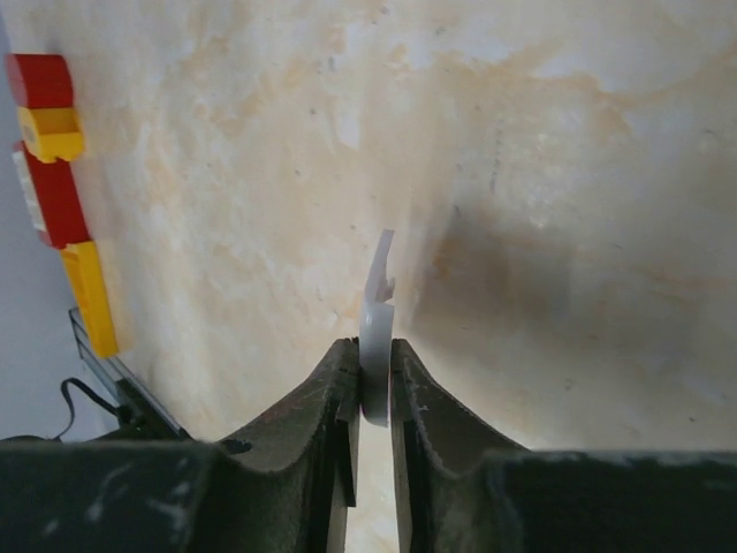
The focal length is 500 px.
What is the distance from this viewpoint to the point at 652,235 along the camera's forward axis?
0.337 ft

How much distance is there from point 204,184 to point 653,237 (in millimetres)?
220

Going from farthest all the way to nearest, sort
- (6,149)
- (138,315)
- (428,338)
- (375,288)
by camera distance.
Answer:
(6,149) > (138,315) > (428,338) > (375,288)

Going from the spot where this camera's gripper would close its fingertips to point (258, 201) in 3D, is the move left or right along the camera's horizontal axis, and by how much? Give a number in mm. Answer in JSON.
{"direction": "left", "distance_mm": 50}

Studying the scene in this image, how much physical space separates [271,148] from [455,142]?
0.315ft

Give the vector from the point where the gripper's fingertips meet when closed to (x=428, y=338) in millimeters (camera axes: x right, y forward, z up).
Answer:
(18, 14, 1)

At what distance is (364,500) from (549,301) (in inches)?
5.66

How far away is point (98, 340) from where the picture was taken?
516 millimetres

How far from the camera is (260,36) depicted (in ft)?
0.625

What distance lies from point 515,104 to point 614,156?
27 millimetres

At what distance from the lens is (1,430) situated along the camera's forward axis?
2.157 ft

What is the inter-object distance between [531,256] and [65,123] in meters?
0.412

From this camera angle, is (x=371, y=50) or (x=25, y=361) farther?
(x=25, y=361)

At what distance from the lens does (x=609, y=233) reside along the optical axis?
0.109m

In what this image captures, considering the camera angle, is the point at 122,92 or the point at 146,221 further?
the point at 146,221

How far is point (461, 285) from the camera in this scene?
14.6cm

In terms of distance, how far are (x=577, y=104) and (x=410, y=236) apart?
65mm

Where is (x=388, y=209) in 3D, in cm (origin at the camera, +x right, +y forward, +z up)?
(0.7, 16.2, 2.2)

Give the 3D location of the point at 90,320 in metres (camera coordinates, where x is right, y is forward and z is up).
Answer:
(-0.282, 0.512, -0.045)

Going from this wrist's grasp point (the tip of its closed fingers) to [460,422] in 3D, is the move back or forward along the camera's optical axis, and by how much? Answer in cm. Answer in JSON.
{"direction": "back", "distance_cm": 6.4}

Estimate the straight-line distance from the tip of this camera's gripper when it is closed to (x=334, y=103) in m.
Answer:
0.083

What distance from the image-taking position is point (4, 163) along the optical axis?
0.592 m

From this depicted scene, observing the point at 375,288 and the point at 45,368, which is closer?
the point at 375,288

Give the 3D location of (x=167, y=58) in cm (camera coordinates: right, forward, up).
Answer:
(-10.2, 25.5, 11.1)

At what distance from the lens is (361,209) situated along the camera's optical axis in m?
0.172

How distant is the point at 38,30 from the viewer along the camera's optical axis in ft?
1.405

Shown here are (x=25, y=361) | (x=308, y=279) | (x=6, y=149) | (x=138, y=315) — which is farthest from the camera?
(x=25, y=361)
